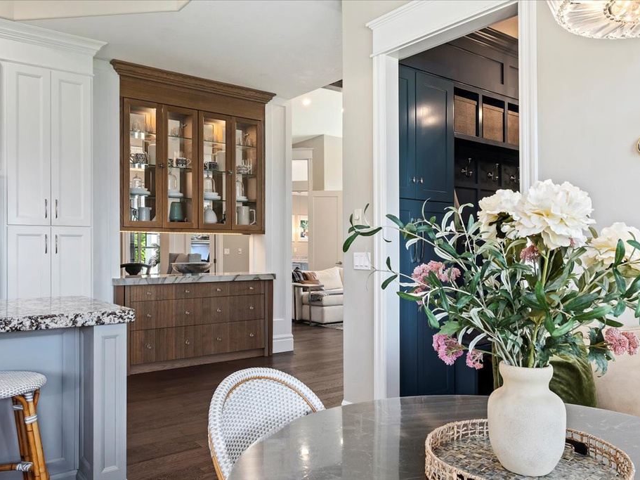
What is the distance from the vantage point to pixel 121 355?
2320mm

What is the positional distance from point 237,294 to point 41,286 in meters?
1.81

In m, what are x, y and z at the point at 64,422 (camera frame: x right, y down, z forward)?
(-1.15, 0.83, 2.37)

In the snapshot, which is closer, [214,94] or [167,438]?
[167,438]

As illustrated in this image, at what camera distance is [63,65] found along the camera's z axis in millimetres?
4179

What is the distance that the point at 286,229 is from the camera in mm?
5787

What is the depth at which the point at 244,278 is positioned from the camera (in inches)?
208

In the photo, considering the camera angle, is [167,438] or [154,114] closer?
[167,438]

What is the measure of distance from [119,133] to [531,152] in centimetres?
372

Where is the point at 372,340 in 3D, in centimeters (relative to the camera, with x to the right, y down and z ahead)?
(33, 62, 317)

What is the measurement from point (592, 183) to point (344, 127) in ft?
5.54

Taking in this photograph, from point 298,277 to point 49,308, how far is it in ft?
19.6

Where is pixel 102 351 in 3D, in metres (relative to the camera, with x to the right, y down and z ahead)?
(-0.94, 0.48, 2.26)

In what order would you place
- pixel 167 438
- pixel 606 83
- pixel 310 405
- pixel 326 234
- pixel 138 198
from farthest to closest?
pixel 326 234
pixel 138 198
pixel 167 438
pixel 606 83
pixel 310 405

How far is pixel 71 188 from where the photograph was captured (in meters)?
4.20

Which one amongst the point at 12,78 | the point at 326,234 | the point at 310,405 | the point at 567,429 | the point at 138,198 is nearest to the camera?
the point at 567,429

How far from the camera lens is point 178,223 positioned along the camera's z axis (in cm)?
505

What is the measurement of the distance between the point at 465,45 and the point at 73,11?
9.38 feet

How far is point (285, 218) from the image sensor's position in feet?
19.0

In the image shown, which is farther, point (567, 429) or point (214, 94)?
point (214, 94)

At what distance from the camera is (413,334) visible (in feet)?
10.8

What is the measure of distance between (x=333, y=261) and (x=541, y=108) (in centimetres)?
833

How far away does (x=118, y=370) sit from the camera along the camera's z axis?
2308 mm
